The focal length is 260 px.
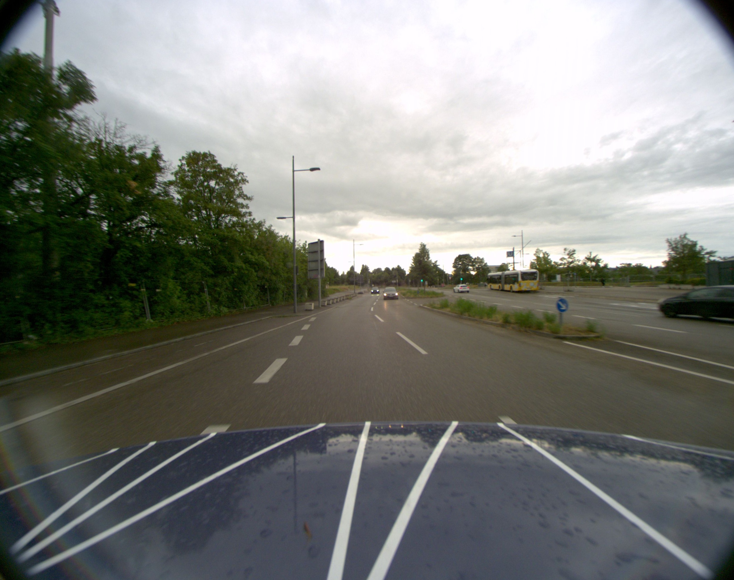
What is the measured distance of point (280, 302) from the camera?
2274 centimetres

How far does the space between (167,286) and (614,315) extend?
21745mm

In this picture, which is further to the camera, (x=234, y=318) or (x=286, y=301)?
(x=286, y=301)

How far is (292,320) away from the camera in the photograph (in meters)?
13.9

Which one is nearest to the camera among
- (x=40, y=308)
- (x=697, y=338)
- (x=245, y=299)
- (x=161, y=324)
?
(x=40, y=308)

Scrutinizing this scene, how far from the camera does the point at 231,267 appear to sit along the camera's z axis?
50.1 ft

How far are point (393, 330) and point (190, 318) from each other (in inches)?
387

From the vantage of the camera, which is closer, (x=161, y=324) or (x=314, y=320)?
(x=161, y=324)

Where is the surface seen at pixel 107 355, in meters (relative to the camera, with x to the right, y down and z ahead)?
(-6.70, 1.60, 6.62)

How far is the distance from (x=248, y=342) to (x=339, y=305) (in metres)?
16.0

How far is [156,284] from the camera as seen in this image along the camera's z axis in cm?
1167

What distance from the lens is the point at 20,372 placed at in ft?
17.4

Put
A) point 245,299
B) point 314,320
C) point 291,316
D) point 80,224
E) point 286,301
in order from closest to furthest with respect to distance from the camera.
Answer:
point 80,224 → point 314,320 → point 291,316 → point 245,299 → point 286,301

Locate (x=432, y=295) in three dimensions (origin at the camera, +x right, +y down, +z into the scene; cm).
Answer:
(816, 38, 3265)

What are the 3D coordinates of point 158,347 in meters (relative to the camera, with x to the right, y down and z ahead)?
(-6.03, 1.58, 7.40)

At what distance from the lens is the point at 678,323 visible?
35.8 ft

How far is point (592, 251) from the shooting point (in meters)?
49.9

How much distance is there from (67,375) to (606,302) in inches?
1175

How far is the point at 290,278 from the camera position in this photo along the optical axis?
79.4ft

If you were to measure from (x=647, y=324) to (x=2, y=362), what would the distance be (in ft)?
66.3

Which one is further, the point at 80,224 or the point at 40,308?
the point at 80,224

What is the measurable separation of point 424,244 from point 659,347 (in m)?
29.6

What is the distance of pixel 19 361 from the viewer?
19.8ft
